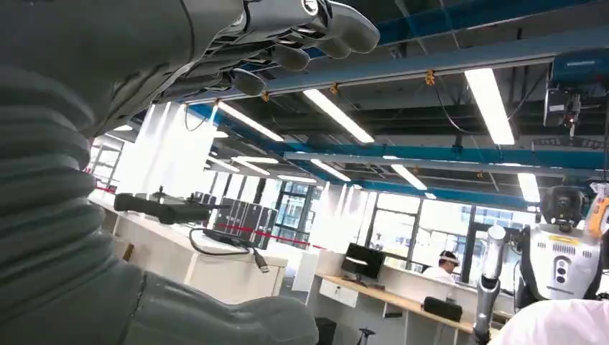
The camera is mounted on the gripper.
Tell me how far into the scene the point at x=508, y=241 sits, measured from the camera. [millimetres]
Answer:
Its depth is about 1665 mm.
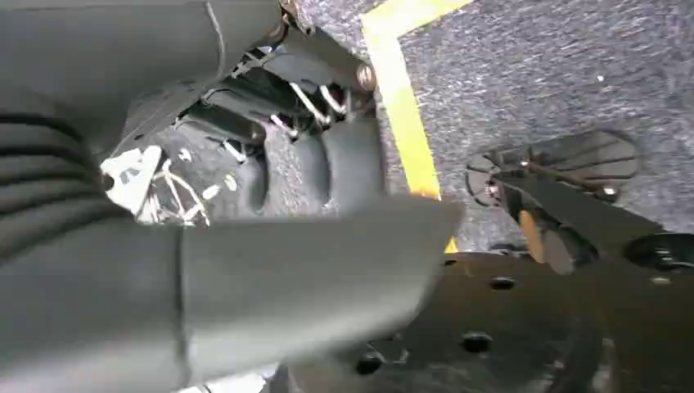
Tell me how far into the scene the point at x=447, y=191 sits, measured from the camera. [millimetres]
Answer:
Its depth is about 665 mm.
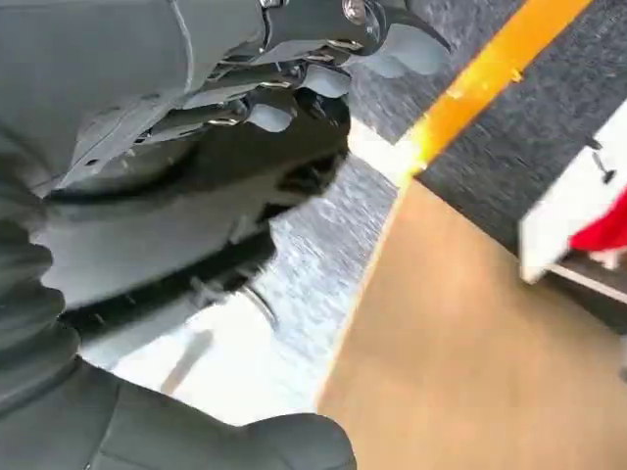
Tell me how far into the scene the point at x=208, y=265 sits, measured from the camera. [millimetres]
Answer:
Its depth is about 431 mm.
